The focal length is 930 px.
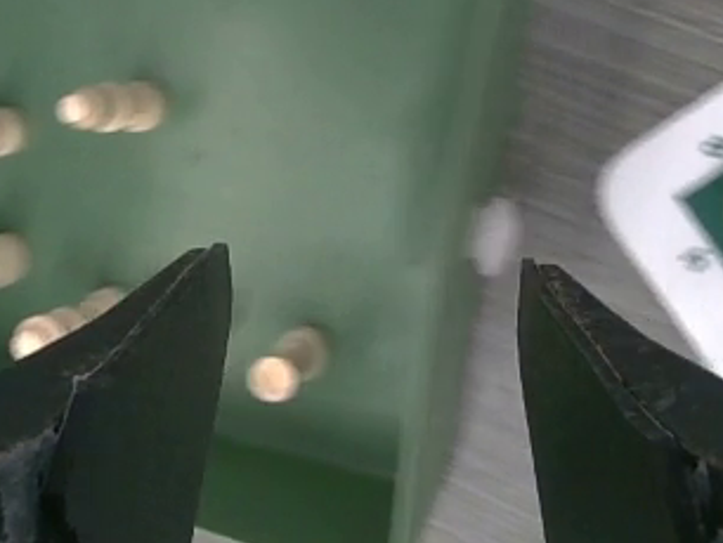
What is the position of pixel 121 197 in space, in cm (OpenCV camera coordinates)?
(-8.0, -2.5, 30.9)

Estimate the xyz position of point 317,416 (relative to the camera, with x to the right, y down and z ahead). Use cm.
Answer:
(-1.4, 4.6, 30.3)

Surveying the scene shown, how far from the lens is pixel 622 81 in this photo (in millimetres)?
261

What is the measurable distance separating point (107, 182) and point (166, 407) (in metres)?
0.210

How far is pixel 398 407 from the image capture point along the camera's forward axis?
0.296 metres

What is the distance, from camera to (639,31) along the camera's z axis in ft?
0.844

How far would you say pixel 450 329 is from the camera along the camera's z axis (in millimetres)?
242

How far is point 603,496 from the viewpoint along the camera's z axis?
9.4 cm

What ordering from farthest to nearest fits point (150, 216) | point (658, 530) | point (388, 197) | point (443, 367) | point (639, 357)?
point (150, 216)
point (388, 197)
point (443, 367)
point (639, 357)
point (658, 530)

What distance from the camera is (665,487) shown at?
0.240 feet

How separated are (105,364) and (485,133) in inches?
5.99

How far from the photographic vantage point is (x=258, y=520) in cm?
26.6

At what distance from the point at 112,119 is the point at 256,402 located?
0.102 m

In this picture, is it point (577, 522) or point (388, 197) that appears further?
point (388, 197)

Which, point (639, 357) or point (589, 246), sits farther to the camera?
point (589, 246)

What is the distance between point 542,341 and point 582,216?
15.2 cm

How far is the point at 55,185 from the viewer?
0.315m

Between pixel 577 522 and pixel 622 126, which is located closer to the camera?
pixel 577 522

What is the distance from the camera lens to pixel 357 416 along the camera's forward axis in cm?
30.0

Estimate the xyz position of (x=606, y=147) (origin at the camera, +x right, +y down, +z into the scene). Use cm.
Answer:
(7.1, -3.6, 26.6)

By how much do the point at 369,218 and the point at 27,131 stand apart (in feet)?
0.403

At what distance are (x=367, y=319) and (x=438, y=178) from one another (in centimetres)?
5.0

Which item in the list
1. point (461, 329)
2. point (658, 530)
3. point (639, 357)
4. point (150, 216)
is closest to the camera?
point (658, 530)
